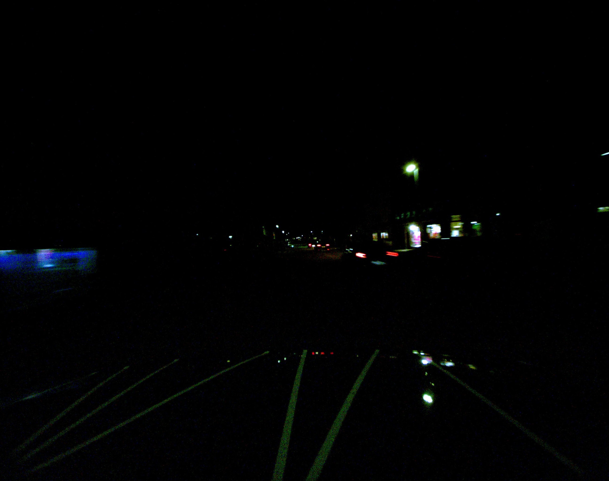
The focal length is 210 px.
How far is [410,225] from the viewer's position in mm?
23259

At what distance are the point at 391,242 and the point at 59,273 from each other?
32.6 m

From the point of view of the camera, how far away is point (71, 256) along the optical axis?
223 inches

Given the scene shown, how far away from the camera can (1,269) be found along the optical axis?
4.62 m

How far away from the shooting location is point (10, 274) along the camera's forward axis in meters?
4.74

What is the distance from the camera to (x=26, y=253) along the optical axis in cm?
457

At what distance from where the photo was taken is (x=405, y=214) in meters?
24.1

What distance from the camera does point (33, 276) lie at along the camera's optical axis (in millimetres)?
5121

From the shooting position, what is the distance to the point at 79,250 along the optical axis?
5.69 meters

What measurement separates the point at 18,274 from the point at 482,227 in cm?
2269

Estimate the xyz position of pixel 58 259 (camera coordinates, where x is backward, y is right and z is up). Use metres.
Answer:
(-5.68, -6.56, -0.45)

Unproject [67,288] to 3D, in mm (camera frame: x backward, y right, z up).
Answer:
(-5607, -6254, -1195)

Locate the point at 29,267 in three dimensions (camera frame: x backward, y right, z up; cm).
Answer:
(-503, -649, -59)

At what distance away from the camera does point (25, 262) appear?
502 cm
